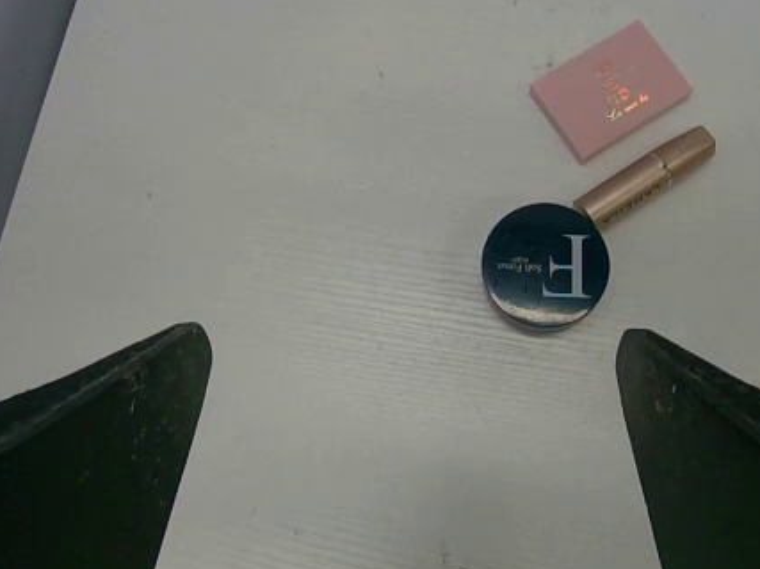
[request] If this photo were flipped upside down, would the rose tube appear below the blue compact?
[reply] yes
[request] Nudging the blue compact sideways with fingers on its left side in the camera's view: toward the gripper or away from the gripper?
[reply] away from the gripper
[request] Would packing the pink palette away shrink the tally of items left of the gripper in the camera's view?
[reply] no
